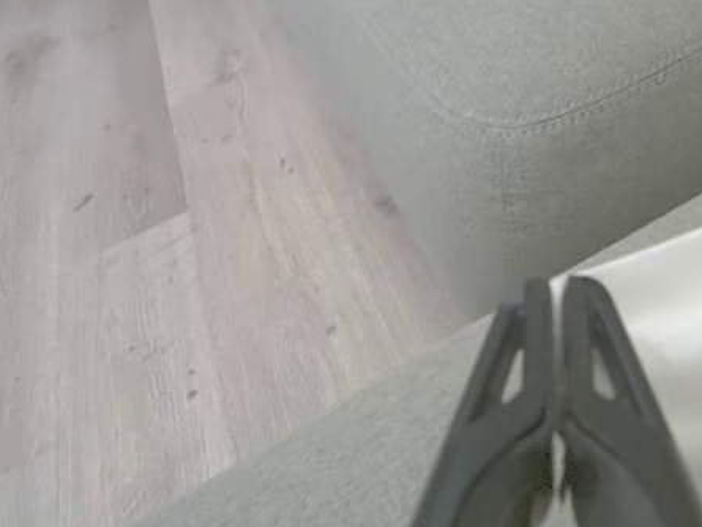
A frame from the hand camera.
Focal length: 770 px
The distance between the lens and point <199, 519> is 32.2 centimeters.
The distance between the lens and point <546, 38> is 46.8 centimeters.
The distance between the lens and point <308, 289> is 93.4 centimeters.
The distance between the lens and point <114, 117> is 143.3 centimeters.
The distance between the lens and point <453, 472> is 7.5 centimeters.
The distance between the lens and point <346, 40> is 65.1 centimeters.
